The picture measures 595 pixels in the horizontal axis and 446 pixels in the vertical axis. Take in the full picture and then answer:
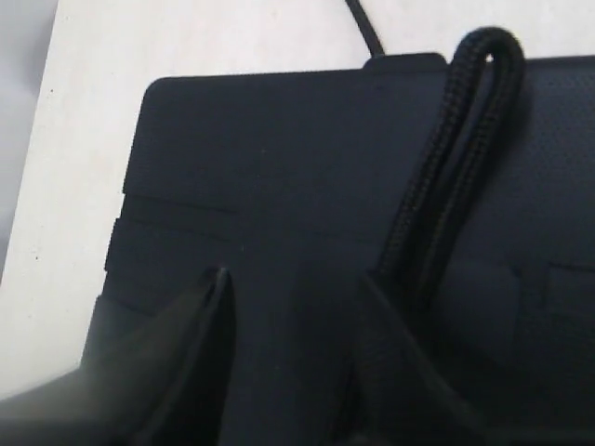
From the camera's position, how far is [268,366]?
161 millimetres

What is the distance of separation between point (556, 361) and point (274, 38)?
21.9cm

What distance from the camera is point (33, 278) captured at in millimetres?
354

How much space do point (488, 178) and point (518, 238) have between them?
0.019 m

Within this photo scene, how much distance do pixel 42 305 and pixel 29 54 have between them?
216 millimetres

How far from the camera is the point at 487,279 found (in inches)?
5.11

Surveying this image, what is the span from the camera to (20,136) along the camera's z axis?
388 millimetres

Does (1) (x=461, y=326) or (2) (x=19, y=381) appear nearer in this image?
(1) (x=461, y=326)

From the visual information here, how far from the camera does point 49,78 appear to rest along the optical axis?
394mm

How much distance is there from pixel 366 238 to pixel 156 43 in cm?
24.8

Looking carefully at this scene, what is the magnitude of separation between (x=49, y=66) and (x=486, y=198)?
39.3cm

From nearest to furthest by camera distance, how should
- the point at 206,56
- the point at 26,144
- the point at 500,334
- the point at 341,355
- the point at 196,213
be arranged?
the point at 500,334 → the point at 341,355 → the point at 196,213 → the point at 206,56 → the point at 26,144

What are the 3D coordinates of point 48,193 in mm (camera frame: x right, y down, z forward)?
(-194, -7, 363)

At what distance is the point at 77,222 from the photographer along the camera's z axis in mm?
337

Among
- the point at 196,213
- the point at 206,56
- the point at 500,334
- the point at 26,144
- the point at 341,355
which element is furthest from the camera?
the point at 26,144

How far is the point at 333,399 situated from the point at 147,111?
0.515ft

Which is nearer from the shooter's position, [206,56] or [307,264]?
[307,264]

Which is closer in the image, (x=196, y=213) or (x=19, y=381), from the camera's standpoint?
(x=196, y=213)

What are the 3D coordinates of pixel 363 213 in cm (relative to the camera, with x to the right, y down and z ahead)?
(2.3, 0.4, 15.3)

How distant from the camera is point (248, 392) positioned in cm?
16.3

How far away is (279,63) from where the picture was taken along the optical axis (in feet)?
0.866

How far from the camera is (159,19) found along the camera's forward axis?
0.330 meters

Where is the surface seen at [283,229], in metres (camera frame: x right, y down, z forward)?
(-0.005, 0.010, 0.169)
